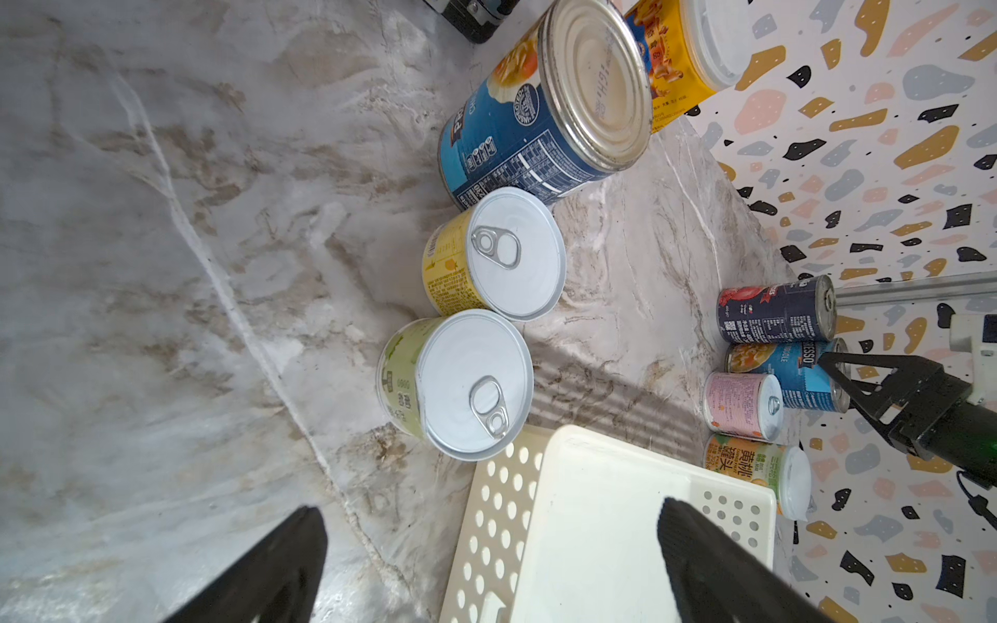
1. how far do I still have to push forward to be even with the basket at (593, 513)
5.9 in
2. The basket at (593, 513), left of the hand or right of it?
Right
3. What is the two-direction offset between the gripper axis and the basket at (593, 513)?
3.6 in to the right and 7.8 in down
